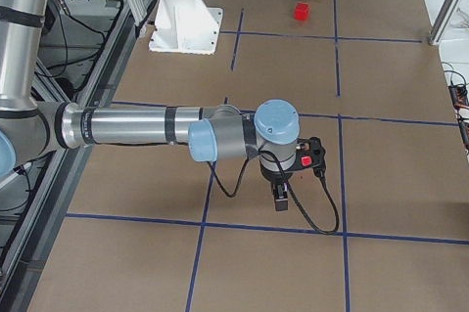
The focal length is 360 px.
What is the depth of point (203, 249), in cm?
98.1
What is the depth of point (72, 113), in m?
0.721
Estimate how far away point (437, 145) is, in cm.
117.8
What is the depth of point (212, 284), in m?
0.933
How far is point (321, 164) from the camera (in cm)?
74.3
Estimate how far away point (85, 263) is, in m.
0.964
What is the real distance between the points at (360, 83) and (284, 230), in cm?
62.2
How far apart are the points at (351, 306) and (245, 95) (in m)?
0.744
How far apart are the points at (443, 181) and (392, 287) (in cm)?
36.6
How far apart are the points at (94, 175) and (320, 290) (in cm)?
74.7
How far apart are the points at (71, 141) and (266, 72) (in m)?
0.772
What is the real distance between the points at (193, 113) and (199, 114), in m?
0.012
